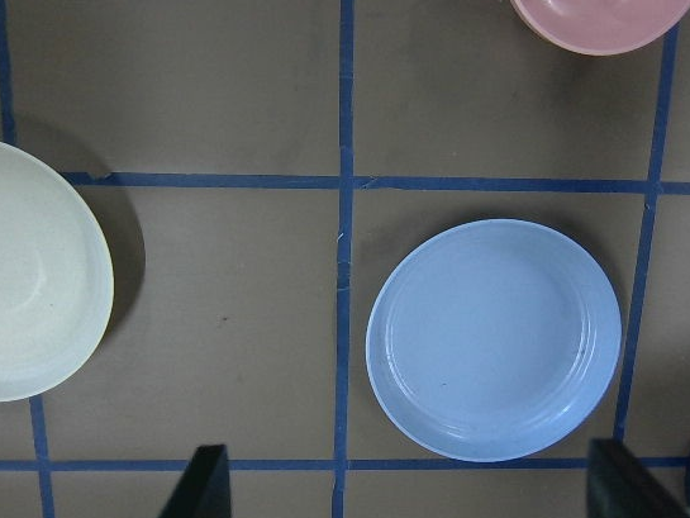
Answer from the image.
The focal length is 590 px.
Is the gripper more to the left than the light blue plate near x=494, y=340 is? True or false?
true
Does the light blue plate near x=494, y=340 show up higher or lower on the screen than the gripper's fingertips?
higher
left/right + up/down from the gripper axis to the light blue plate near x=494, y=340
right by 9.6 centimetres and down by 5.6 centimetres
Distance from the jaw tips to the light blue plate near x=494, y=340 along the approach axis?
around 31.5 centimetres
